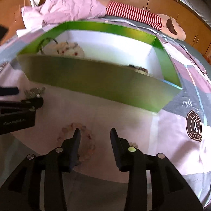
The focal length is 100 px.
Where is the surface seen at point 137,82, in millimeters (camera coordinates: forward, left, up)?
(118, -40, 28)

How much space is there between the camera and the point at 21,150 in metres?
0.101

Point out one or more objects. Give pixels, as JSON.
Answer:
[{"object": "pink bracelet", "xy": [81, 139]}]

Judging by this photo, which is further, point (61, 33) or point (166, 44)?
point (166, 44)

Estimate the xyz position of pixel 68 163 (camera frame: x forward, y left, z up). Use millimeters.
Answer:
(61, 26, -43)

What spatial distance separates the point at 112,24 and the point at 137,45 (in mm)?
92

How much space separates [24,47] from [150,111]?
10.34 inches

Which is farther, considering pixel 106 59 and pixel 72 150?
pixel 106 59

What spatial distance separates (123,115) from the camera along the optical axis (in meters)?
0.154

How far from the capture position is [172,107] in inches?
6.90

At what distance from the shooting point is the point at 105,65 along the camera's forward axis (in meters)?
0.107

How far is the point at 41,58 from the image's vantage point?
110 millimetres

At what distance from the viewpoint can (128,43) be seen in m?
0.243

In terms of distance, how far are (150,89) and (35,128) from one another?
0.175 metres

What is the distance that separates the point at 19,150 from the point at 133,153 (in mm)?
159

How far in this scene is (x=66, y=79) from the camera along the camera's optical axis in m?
0.142

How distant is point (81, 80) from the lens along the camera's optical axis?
13.7 centimetres
